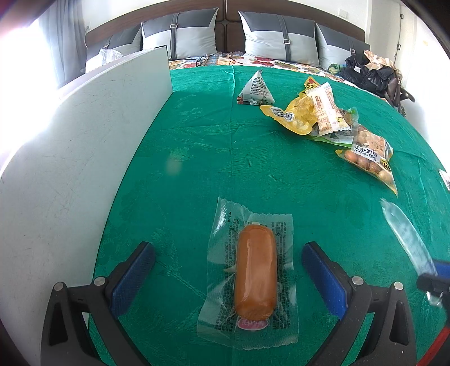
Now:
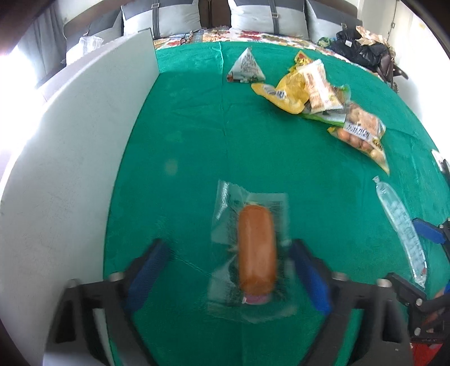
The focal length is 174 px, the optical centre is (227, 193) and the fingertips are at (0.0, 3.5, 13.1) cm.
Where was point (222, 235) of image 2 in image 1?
[219, 254]
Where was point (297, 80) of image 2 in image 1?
[305, 103]
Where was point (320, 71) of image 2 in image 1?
[327, 94]
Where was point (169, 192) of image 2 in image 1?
[169, 206]
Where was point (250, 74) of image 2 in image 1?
[260, 96]
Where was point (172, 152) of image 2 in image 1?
[176, 167]
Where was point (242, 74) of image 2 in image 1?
[252, 96]
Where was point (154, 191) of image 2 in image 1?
[154, 204]
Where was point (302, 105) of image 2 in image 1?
[310, 127]
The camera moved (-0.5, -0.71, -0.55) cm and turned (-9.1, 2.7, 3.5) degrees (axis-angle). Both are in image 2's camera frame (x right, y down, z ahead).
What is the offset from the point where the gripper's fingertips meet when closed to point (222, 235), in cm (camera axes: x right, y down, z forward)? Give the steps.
In image 1: (219, 254)
Lens distortion: too large to triangulate
Depth ≈ 12.3 cm
Right of the camera = (x - centre x) × depth / focal length = (222 - 227) × 12.3 / 174 = -0.4 cm
Down from the camera = (y - centre y) × depth / focal length = (235 - 193) × 12.3 / 174 = 3.0 cm
From the fingertips = (right, down, depth) - fingertips = (-0.4, 3.0, 12.3) - (0.0, 3.5, 13.1) = (-0.4, -0.5, -0.8) cm
Would closing now pinch that exact spot? yes
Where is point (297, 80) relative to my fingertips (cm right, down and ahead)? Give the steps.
In image 1: (305, 103)
Lens distortion: too large to triangulate
Depth ≈ 19.8 cm
Right of the camera ≈ 10.2 cm
Down from the camera ≈ -16.4 cm
From the fingertips = (right, down, depth) - fingertips = (10.2, -16.4, 19.8) - (0.0, 3.5, 13.1) = (10.2, -19.9, 6.7) cm
Would closing now pinch that exact spot? no
